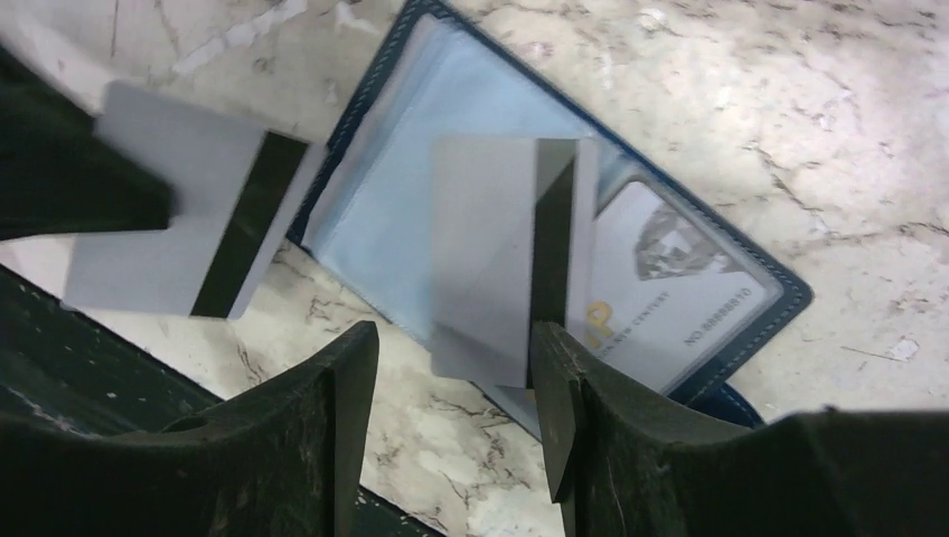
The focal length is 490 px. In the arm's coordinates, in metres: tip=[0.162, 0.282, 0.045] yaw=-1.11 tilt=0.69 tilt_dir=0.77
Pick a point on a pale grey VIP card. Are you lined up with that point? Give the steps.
Pale grey VIP card: at (186, 269)
Where the gripper would land if it went straight down: (474, 309)
Offset right in the picture ≈ -0.084 m
Offset up in the picture ≈ 0.018 m
Picture right, in the arm's axes = (cos(yaw), sin(yaw)) = (cos(-1.11), sin(-1.11)) = (0.445, -0.896)
Picture up, in the arm's axes = (-sin(yaw), cos(yaw)) = (0.896, 0.445)
Move = offset right × picture right + offset up × picture up = -0.084 × (0.445, -0.896) + 0.018 × (0.896, 0.445) = (-0.021, 0.083) m
Goal = tip + move = (0.162, 0.282) + (-0.021, 0.083) = (0.141, 0.365) m
Length of the move = √((-0.021)² + 0.083²) = 0.086 m
Lined up (within 0.02 m)? 0.086 ≥ 0.02, so no
